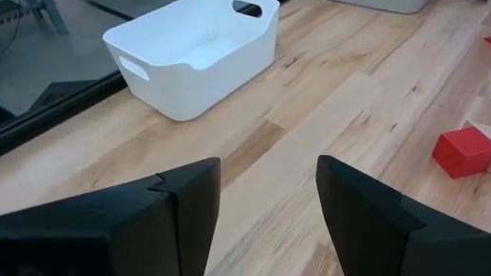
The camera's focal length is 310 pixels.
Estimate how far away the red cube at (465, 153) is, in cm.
27.0
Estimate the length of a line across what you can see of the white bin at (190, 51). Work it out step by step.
True span ~ 20.7 cm
Opposite edges: (128, 83), (277, 19)
Span in pixels = sqrt((277 - 128)**2 + (83 - 19)**2) = 162 px
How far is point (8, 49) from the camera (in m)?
2.645
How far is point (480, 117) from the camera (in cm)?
32.4
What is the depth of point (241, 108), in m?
0.372
